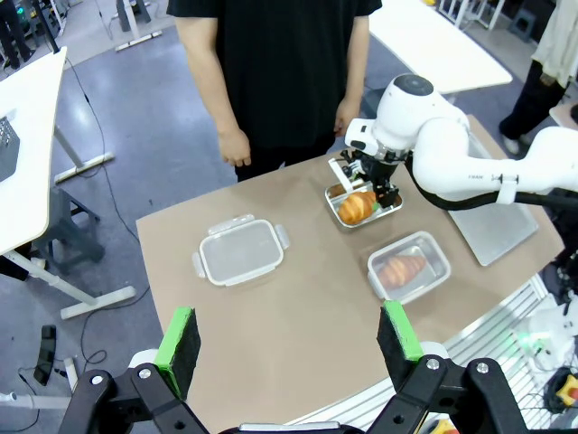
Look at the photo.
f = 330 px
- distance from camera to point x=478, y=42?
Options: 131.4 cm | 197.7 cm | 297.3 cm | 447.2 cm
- 297.3 cm
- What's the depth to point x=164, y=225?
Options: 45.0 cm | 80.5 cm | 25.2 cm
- 80.5 cm
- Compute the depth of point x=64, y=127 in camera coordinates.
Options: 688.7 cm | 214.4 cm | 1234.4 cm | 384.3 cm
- 214.4 cm
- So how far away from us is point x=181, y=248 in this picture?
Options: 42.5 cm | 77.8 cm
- 77.8 cm
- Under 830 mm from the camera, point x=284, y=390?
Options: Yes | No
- Yes
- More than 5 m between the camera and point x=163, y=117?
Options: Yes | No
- No
